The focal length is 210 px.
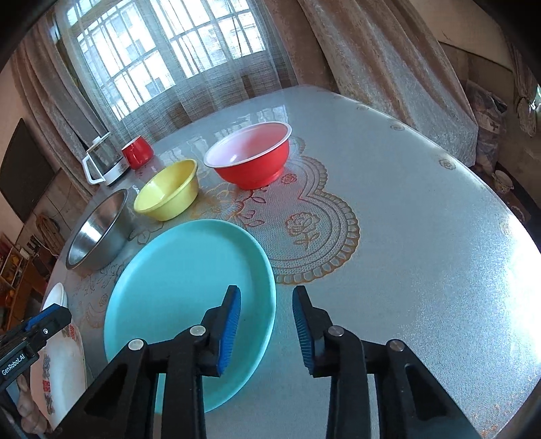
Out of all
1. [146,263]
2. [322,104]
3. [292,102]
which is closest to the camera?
[146,263]

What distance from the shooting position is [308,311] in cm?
8.9

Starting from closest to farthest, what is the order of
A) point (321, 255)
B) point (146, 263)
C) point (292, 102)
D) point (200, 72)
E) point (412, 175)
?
1. point (321, 255)
2. point (412, 175)
3. point (146, 263)
4. point (292, 102)
5. point (200, 72)

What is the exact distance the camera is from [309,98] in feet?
1.563

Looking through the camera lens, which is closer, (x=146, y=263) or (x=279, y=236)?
(x=279, y=236)

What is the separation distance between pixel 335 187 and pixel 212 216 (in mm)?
150

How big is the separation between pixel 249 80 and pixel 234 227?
974 mm

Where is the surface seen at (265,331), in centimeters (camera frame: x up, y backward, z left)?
(-6.5, -13.1, 0.0)

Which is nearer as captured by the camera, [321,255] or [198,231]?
[321,255]

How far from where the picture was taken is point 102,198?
1.752 ft

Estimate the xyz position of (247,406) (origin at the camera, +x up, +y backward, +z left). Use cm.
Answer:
(-11.8, -10.8, 1.3)

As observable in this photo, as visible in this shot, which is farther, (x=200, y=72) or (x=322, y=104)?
(x=200, y=72)

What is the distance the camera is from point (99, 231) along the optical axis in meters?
0.314

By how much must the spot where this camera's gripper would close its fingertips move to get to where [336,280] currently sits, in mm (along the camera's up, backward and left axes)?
(3, -22, -53)

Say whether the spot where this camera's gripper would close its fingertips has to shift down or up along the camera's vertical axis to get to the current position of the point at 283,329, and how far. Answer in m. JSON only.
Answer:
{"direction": "down", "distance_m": 0.031}

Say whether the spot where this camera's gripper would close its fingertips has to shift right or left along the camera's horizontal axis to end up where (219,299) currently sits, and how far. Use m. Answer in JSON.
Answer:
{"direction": "left", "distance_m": 0.041}

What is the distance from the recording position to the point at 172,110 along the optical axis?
878 mm

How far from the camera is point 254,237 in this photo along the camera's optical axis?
204 mm

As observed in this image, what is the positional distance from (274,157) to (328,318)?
7.07 inches

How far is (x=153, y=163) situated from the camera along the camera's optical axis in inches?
19.96

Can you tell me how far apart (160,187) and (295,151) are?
22.5 centimetres

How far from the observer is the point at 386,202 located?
0.180 meters

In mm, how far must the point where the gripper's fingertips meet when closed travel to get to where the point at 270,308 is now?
18

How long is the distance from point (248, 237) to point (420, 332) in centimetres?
16.3

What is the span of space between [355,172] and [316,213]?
80 mm

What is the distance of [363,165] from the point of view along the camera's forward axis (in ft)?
0.740

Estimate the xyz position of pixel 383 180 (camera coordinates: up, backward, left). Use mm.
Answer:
(63, -201, -131)
